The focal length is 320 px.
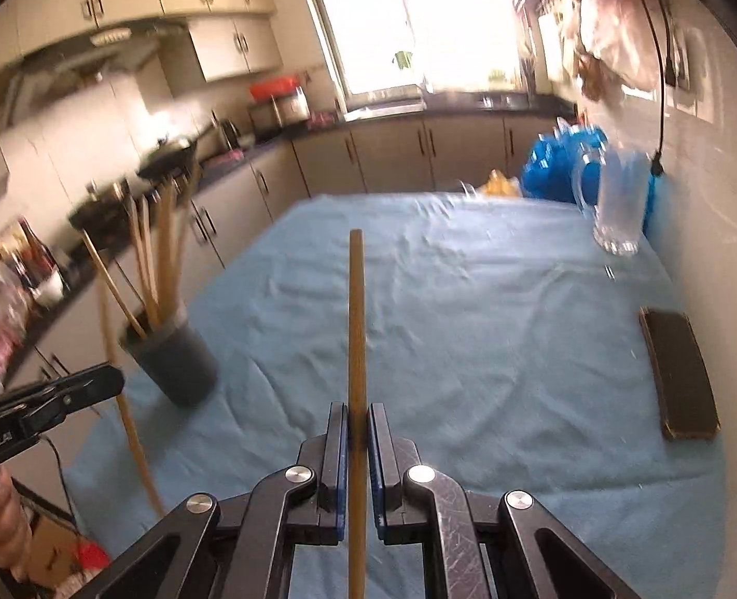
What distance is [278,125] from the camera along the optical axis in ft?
4.858

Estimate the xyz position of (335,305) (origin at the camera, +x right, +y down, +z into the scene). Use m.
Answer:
(-0.039, 0.007, 0.383)

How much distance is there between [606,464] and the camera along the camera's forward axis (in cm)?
17.1

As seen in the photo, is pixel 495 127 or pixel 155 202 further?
pixel 495 127

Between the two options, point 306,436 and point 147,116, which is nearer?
point 306,436

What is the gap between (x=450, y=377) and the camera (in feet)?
0.896

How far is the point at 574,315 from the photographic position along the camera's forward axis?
0.968 feet

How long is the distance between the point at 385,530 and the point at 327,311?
323 mm

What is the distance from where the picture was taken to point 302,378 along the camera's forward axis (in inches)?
11.93

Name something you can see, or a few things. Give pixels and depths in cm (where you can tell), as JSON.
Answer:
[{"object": "dark phone", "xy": [679, 375]}, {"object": "holder", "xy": [179, 360], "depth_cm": 26.8}, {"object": "blue cloth", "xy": [461, 308], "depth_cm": 33.8}, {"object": "blue bag", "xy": [550, 165], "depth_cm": 62.6}, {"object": "glass mug", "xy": [620, 204]}]

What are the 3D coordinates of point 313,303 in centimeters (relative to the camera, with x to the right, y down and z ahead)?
(-6.8, 0.5, 39.4)

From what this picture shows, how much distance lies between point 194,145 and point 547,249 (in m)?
1.415

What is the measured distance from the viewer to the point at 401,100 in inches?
66.67

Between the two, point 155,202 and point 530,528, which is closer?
point 530,528

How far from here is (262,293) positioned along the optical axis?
1.427 feet

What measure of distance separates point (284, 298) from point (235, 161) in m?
1.169

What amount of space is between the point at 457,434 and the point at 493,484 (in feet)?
0.167

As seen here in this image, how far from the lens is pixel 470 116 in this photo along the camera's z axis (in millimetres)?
1206
